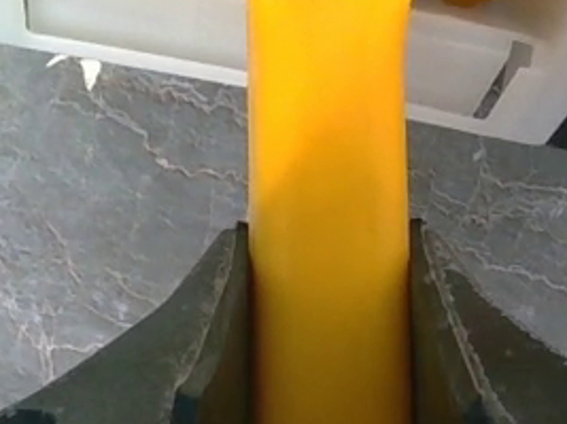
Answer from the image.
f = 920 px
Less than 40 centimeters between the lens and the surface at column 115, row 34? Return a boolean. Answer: True
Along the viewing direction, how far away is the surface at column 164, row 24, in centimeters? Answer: 17.0 centimeters
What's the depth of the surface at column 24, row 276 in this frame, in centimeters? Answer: 21.6 centimeters
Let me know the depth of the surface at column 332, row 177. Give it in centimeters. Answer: 12.7 centimeters
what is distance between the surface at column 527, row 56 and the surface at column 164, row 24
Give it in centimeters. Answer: 6.8 centimeters
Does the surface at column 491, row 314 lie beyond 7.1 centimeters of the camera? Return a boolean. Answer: True
